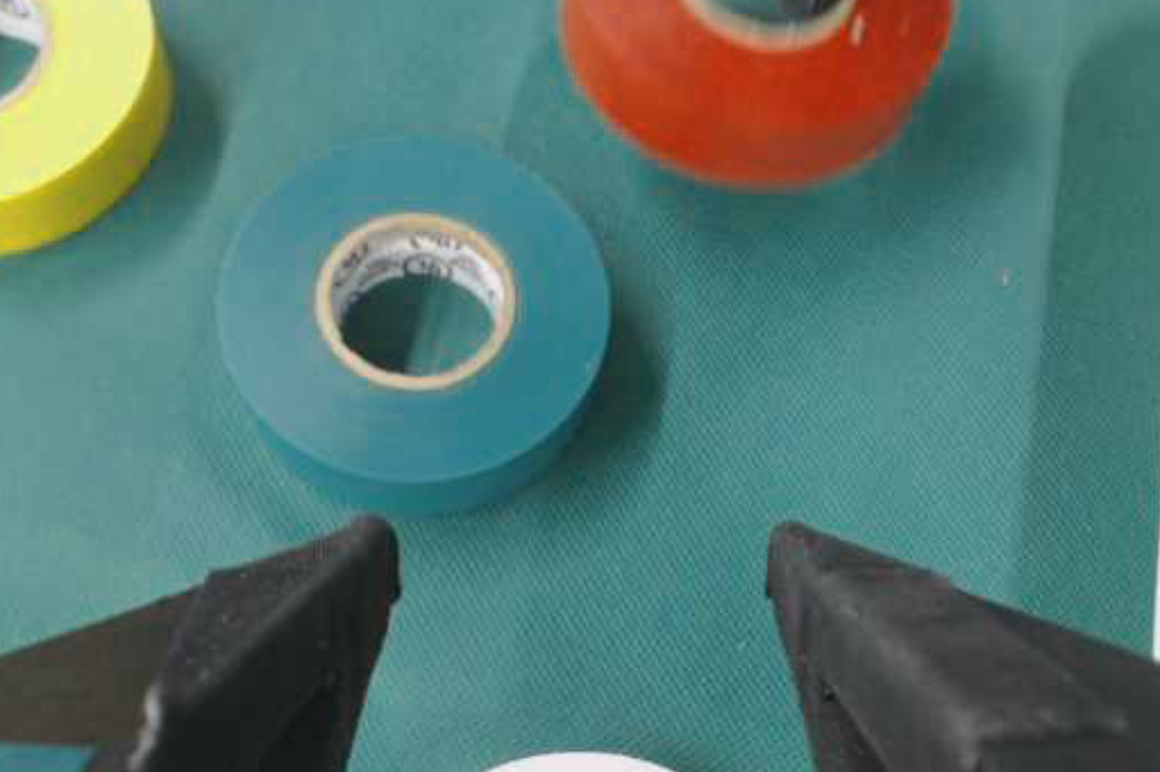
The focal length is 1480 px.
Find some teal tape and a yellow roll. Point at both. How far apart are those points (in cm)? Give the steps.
Teal tape: at (452, 212), depth ≈ 27.8 cm
Yellow roll: at (3, 178), depth ≈ 27.2 cm
Offset across the image ≈ 8.2 cm
Depth offset = 27.8 - 27.2 = 0.6 cm
Total distance = √(offset across the image² + depth offset²) = √(8.2² + 0.6²) = 8.2 cm
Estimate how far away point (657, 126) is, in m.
0.257
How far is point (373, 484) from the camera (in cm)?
26.0
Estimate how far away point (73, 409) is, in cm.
27.7
